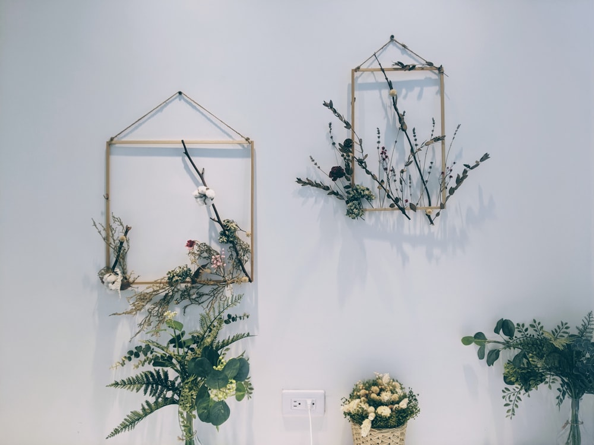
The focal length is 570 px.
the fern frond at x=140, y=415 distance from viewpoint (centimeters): 143.6
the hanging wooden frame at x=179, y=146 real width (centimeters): 41.3
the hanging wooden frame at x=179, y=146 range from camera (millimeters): 1606
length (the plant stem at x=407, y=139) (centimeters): 49.9
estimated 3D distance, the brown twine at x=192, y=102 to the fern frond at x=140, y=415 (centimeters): 84.4
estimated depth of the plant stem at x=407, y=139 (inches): 63.2
